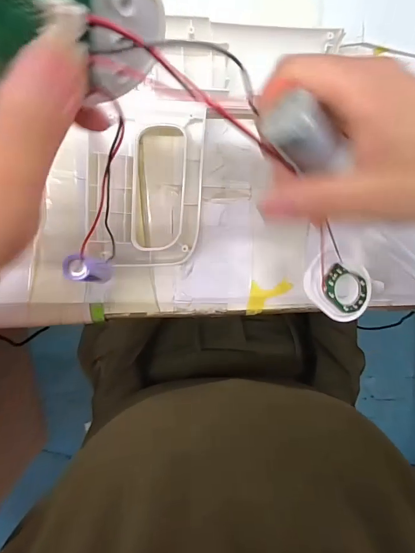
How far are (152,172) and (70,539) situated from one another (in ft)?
0.80

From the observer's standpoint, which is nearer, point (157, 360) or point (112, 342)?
point (157, 360)

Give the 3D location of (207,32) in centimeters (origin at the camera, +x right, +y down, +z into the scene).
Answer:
(0.1, -18.3, 25.4)

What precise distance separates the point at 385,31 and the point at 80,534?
0.40 m

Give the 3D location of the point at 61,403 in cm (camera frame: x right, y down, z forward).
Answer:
(-31.3, 27.7, 80.6)

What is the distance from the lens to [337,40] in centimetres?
25.2

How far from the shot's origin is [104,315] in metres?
0.31

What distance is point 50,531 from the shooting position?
19.1cm

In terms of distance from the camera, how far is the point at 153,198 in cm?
29.7

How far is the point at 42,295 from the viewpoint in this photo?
303 mm

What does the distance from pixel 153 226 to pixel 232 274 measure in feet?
0.27

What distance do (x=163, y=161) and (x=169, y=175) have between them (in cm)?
1.2

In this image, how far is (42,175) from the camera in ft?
0.38

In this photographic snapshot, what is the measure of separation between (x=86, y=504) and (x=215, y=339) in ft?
0.69

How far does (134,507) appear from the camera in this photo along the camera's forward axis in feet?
0.62

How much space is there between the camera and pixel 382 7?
0.865 ft

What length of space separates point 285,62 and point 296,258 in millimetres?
180

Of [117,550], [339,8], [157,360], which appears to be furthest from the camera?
[157,360]

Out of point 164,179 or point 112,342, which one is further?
point 112,342

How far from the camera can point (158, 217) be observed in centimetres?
30.1

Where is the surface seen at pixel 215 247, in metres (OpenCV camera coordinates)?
(0.009, -0.026, 0.304)

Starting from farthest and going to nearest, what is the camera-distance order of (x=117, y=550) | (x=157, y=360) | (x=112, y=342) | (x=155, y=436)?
(x=112, y=342), (x=157, y=360), (x=155, y=436), (x=117, y=550)

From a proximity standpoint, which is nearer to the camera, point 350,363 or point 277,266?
point 277,266
